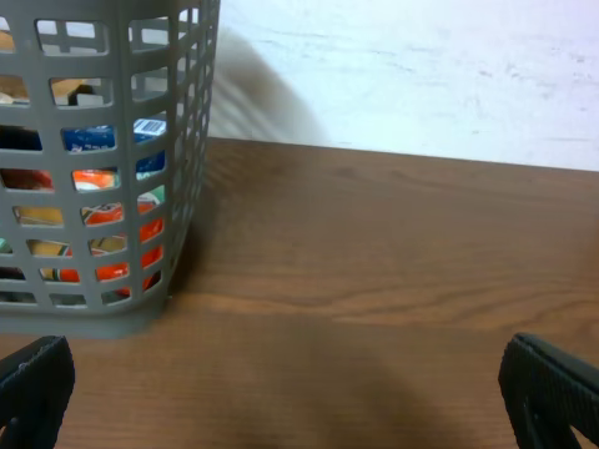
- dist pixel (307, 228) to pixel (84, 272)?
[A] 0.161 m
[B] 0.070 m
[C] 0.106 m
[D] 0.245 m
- [D]
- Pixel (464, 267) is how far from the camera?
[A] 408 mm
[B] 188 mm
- [A]
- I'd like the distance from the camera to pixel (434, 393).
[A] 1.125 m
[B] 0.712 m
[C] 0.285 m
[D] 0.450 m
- [C]
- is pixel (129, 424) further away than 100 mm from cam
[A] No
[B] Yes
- [B]
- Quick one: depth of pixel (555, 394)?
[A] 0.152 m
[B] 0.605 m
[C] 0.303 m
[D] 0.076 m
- [D]
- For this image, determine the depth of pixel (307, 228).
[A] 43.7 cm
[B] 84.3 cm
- [A]
